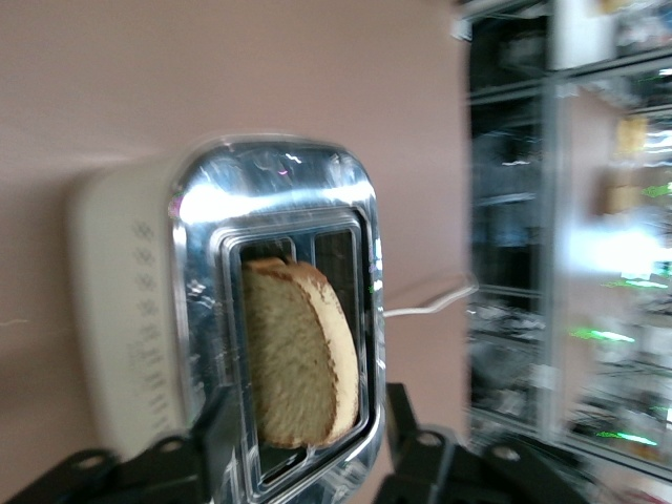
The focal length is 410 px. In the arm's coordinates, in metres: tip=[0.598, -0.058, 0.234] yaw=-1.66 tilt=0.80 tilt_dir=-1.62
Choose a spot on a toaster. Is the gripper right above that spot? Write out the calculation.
Toaster: pixel (116, 315)
Spot straight below the gripper: (229, 365)
Gap right in the image ≈ -0.023 m
Gap up in the image ≈ 0.015 m
Image right, in the arm's axes = (cos(yaw), sin(yaw)) = (cos(-1.66), sin(-1.66)) = (-0.089, -0.996)
Image up, in the arm's axes = (-sin(yaw), cos(yaw)) = (0.996, -0.089)
Move = gap right × image right + gap up × image up = -0.023 × (-0.089, -0.996) + 0.015 × (0.996, -0.089) = (0.017, 0.022) m
New position = tip + move = (0.598, -0.058) + (0.017, 0.022) = (0.615, -0.036) m
Distance to move = √(0.017² + 0.022²) = 0.028 m
Lined up (within 0.02 m)? 0.028 ≥ 0.02, so no
